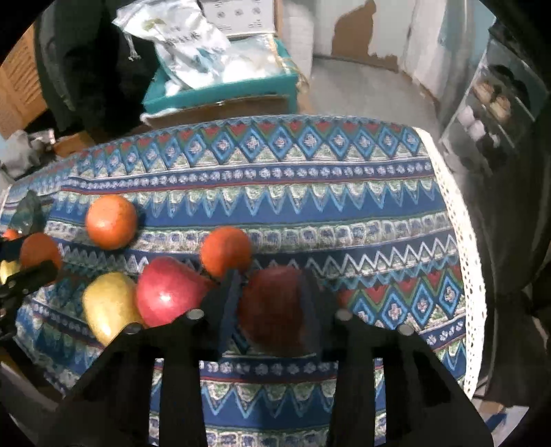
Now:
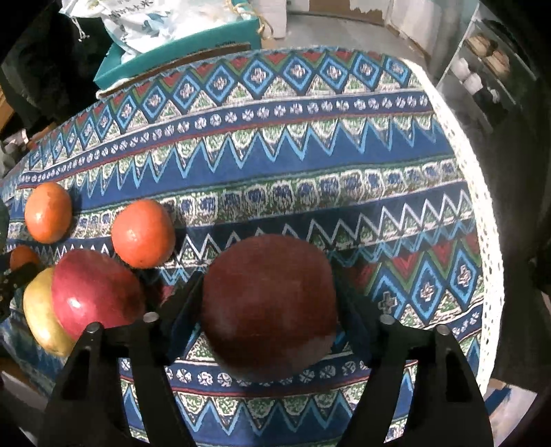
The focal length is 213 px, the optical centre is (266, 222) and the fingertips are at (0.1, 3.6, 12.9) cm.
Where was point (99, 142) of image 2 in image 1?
[165, 169]
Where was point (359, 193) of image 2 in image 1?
[377, 237]
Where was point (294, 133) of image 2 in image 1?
[335, 191]
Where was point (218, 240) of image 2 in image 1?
[280, 264]
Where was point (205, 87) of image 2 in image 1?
[268, 143]
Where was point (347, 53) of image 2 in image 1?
[375, 125]
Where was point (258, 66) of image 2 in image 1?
[310, 132]
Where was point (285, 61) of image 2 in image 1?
[330, 130]
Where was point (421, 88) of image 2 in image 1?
[427, 156]
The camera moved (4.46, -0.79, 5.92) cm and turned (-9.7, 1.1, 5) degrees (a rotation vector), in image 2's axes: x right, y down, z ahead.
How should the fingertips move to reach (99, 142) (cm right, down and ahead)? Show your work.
Same point in image 1: (165, 169)
Lens distortion: too large to triangulate
Estimated depth ~ 17.0 cm
Right of the camera ~ -18.7 cm
Down from the camera ~ -9.0 cm
Offset = (right, down, depth) - fingertips = (-18.7, -9.0, 17.0) - (0.1, 3.6, 12.9) = (-18.8, -12.6, 4.1) cm
Between the fingers? no
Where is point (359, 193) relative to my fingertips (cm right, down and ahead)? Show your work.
Same point in image 1: (377, 237)
Lens distortion: too large to triangulate
Estimated depth ~ 14.0 cm
Right of the camera ~ 6.5 cm
Down from the camera ~ -2.0 cm
Offset = (right, down, depth) - fingertips = (6.5, -2.0, 14.0) - (0.1, 3.6, 12.9) = (6.4, -5.6, 1.1) cm
Between the fingers? no
